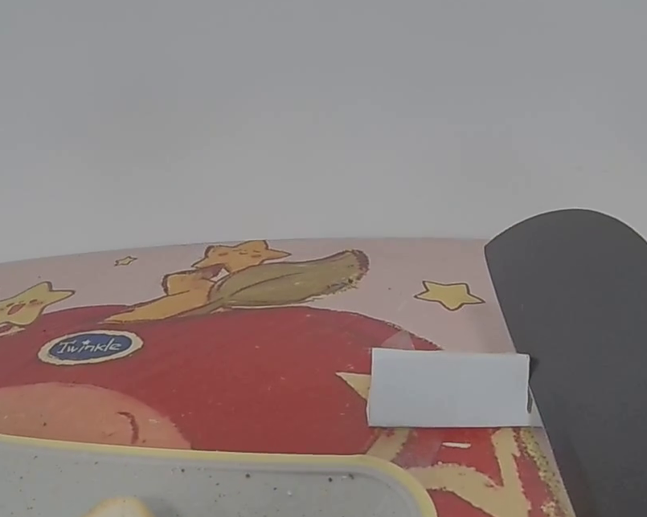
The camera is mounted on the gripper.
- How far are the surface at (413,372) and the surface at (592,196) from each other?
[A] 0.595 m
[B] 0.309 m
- B
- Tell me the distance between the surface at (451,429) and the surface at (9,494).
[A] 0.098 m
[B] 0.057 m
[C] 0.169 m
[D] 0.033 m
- C
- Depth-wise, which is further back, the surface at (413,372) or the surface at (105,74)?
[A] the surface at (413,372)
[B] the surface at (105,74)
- B
